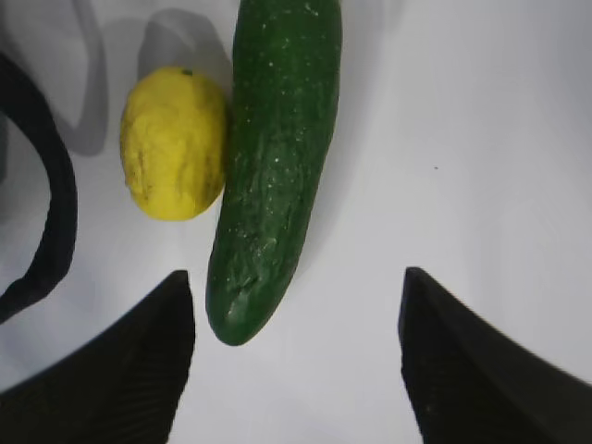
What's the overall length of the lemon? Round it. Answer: 6 centimeters
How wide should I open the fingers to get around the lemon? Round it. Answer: 4 centimeters
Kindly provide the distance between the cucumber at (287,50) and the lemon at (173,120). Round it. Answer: 5 centimeters
